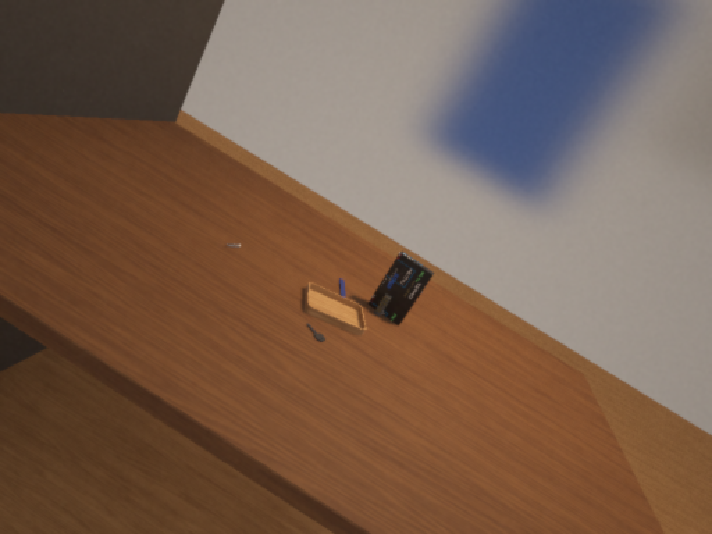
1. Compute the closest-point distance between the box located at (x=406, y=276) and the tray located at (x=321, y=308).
6.9 centimeters
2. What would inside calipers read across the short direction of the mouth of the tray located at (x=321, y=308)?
10.4 centimeters
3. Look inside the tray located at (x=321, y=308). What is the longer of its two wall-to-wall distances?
12.7 centimeters
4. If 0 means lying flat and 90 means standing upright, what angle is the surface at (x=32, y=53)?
90 deg
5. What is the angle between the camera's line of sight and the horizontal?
19 deg
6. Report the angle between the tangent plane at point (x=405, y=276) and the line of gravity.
0 deg
